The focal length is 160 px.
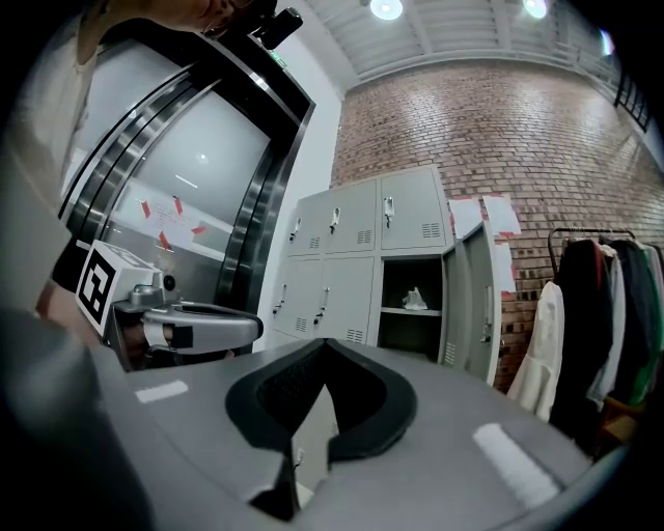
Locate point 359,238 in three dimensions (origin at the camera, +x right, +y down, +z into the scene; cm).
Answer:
(13.1, -12.0, 72.8)

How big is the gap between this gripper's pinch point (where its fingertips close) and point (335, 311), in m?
0.60

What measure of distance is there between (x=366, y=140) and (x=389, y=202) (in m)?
1.34

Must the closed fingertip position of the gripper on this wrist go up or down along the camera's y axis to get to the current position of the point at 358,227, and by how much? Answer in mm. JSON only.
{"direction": "up", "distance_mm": 228}

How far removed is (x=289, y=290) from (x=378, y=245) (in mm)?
533

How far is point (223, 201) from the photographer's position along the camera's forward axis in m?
0.85

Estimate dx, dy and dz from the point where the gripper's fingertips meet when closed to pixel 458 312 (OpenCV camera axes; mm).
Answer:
(393, 98, 285)

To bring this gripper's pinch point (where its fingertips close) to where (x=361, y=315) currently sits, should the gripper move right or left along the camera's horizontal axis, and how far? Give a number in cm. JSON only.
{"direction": "right", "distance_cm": 12.9}

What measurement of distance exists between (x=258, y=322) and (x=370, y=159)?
169.6cm

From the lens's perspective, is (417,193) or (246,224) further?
(246,224)

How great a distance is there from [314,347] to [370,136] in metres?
2.07

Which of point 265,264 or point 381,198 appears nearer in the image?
point 381,198

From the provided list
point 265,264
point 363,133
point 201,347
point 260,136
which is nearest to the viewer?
point 201,347

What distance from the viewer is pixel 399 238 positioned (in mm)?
629

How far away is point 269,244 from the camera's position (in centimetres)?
89.3

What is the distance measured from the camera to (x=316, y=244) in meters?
0.85

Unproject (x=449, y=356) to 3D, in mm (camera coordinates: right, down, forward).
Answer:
(381, 301, 391)

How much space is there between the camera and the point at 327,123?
5.183ft

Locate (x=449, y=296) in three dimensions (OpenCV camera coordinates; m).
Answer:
(0.411, 0.115, 0.465)

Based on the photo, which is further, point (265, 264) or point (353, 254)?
point (265, 264)

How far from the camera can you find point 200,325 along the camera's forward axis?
0.11m

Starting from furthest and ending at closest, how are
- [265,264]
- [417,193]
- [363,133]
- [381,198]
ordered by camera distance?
[363,133]
[265,264]
[381,198]
[417,193]

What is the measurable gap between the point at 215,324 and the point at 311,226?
0.85m

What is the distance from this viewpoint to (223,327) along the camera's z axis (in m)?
0.12

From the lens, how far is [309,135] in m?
1.28

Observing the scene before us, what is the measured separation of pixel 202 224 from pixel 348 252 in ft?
2.76

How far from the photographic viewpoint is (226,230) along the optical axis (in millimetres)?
865
